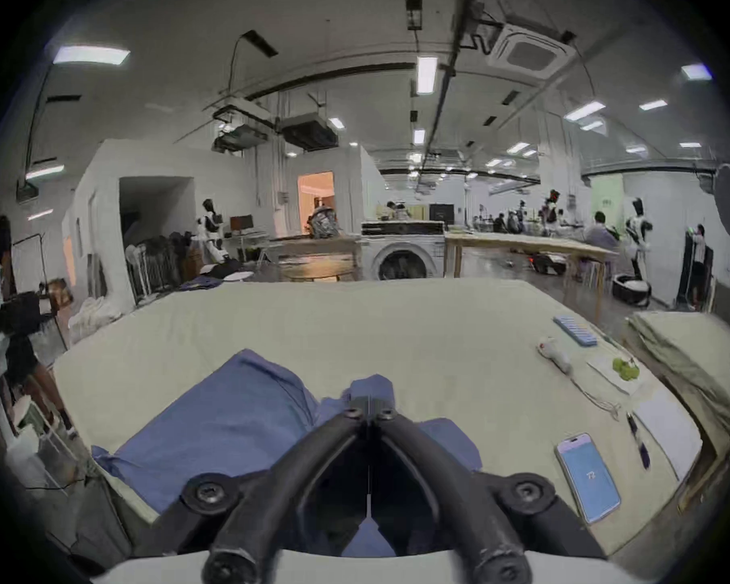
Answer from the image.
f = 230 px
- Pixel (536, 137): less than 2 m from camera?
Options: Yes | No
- No
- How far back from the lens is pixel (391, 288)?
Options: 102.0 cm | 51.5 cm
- 102.0 cm
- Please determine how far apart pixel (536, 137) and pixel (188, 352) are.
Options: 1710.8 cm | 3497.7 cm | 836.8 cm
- 836.8 cm
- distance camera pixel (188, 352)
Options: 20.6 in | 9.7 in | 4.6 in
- 20.6 in
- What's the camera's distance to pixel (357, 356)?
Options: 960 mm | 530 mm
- 530 mm
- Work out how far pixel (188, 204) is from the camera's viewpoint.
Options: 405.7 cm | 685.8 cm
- 405.7 cm
